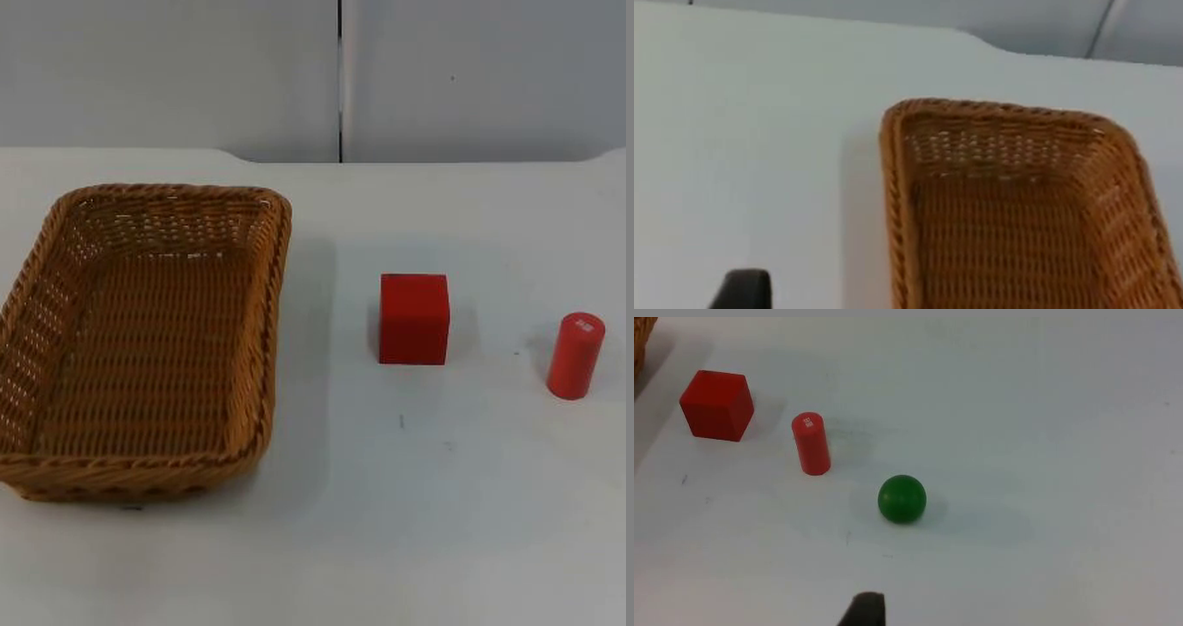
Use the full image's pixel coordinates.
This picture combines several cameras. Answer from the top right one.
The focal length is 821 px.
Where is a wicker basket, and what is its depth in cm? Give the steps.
Position in the image: (1020, 260)
Opposite edges: (889, 252), (1173, 252)
Apparent size = 1173 − 889 = 284 px
Actual size ≈ 18.2 cm
Distance = focal length × actual size / apparent size = 821 × 18.2 / 284 = 52.6 cm
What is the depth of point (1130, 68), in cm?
77.9
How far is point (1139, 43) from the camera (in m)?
0.80
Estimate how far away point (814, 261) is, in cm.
58.0
